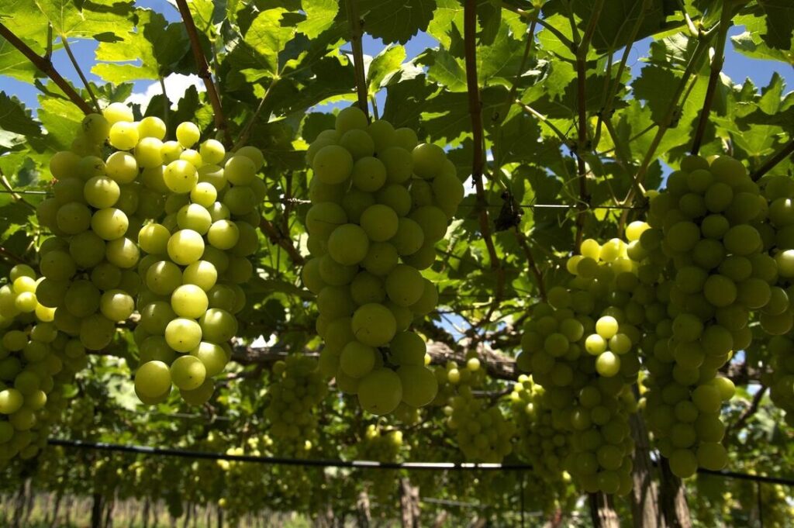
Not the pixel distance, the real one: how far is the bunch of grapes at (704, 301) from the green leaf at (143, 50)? 52.8 cm
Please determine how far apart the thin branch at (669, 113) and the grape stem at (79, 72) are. 49.2 cm
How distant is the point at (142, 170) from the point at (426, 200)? 21.3 cm
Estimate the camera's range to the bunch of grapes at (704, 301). 66.4 cm
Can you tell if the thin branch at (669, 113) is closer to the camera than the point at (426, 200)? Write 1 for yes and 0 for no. 0
